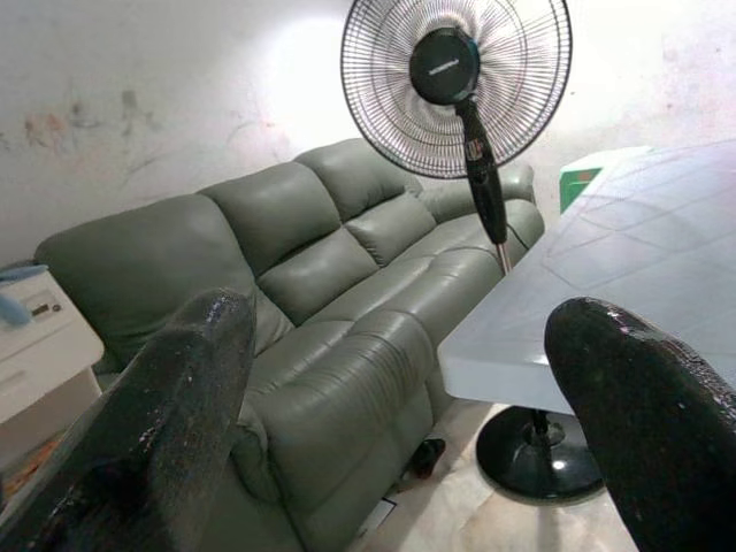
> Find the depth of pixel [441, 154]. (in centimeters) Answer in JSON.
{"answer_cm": 95.2}
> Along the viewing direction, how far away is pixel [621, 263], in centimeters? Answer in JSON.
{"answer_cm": 48.9}
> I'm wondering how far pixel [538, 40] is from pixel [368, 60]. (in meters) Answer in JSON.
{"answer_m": 0.306}
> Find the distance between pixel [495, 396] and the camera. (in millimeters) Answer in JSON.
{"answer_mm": 394}
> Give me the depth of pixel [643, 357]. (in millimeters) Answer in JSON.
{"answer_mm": 74}
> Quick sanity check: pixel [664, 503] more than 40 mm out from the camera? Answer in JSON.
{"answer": true}
